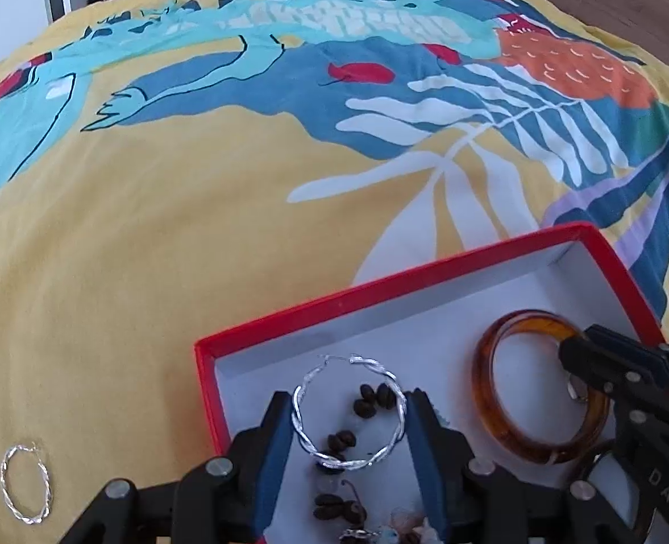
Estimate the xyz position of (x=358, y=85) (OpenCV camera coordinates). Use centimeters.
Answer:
(1.9, -16.1, 27.0)

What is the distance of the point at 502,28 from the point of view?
42.3 centimetres

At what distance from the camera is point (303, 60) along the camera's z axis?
0.963 feet

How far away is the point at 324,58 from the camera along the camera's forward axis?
0.988ft

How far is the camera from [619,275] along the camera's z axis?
0.469 feet

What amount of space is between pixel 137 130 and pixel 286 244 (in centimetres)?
16.4

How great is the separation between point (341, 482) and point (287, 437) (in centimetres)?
3.4

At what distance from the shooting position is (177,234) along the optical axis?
0.164 m

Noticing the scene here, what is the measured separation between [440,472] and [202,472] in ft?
0.183

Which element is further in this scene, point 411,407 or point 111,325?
point 111,325

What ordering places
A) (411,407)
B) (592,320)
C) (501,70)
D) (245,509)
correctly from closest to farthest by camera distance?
(245,509)
(411,407)
(592,320)
(501,70)

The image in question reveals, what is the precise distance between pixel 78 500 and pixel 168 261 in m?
0.120

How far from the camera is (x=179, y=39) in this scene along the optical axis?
1.093 feet

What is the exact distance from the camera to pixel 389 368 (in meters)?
0.137

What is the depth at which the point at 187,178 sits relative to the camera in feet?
0.608

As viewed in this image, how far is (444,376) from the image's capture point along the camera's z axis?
0.136 meters

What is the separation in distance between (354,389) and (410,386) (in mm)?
23

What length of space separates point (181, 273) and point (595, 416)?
0.687 ft

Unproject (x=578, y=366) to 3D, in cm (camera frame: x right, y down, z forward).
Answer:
(11.2, 4.1, 12.7)

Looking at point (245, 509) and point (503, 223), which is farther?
point (503, 223)

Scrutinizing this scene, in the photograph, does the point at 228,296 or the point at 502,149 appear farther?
the point at 502,149

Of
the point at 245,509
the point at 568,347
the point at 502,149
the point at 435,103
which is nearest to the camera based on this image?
the point at 245,509

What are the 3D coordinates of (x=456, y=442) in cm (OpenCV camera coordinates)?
(3.2, 4.4, 7.9)
